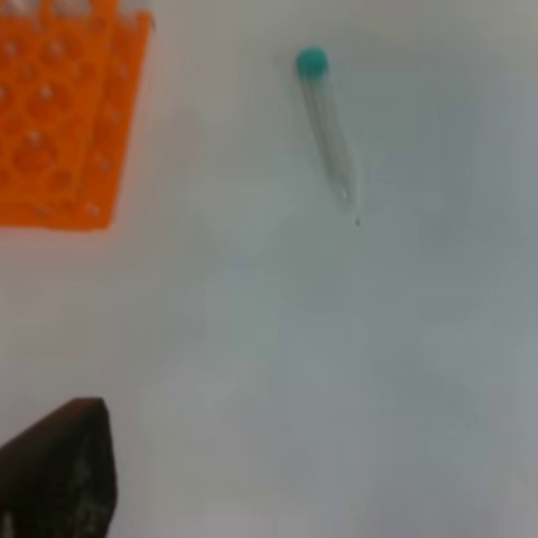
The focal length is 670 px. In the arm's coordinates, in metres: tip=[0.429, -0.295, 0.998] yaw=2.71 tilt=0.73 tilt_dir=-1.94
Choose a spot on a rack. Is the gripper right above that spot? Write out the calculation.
Rack: pixel (53, 124)
Spot straight below the gripper: (382, 491)
Offset right in the image: about -0.192 m
Offset up in the image: about 0.211 m
Image right, in the arm's axes = (cos(yaw), sin(yaw)) = (cos(2.71), sin(2.71)) = (-0.908, 0.418)
Image up, in the arm's axes = (-sin(yaw), cos(yaw)) = (-0.418, -0.908)
Move = offset right * image right + offset up * image up = -0.192 * (-0.908, 0.418) + 0.211 * (-0.418, -0.908) = (0.086, -0.272) m
Goal = tip + move = (0.429, -0.295) + (0.086, -0.272) = (0.515, -0.567) m
Length of the move = sqrt(0.086^2 + (-0.272)^2) = 0.285 m
Lined up (within 0.02 m)? 0.285 >= 0.02, so no
